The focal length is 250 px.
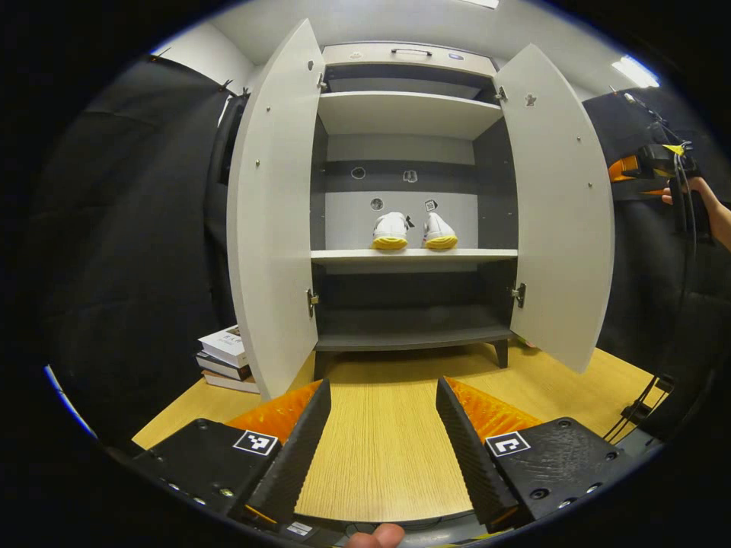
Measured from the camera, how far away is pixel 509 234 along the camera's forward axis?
19.62 inches

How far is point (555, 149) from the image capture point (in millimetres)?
285

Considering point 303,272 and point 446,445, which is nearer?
point 446,445

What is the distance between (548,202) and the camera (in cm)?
34.6

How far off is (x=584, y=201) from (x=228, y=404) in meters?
0.816

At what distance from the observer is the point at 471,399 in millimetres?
107

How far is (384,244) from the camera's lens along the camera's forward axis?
1.415 ft

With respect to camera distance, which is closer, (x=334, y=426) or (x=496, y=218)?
(x=334, y=426)

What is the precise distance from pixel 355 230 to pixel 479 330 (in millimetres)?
458

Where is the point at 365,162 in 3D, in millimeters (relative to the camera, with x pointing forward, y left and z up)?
(654, 7, 375)

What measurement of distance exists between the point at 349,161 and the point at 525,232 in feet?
1.735

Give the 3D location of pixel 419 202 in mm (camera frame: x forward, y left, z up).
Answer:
(674, -153, 238)

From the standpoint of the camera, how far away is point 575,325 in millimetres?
283

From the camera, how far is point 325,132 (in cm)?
58.6

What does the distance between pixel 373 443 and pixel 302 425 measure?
0.314 m

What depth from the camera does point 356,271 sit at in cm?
67.7

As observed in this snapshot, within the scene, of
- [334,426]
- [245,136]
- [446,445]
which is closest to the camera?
[245,136]

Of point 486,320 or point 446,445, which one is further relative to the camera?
point 486,320

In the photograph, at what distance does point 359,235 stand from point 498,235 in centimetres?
38.8

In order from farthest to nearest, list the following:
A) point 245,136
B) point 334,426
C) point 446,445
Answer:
point 334,426, point 446,445, point 245,136

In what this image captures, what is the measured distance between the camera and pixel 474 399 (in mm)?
107

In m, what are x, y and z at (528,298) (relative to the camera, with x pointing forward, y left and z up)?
(0.428, -0.340, -0.060)

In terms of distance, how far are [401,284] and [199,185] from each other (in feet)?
2.890
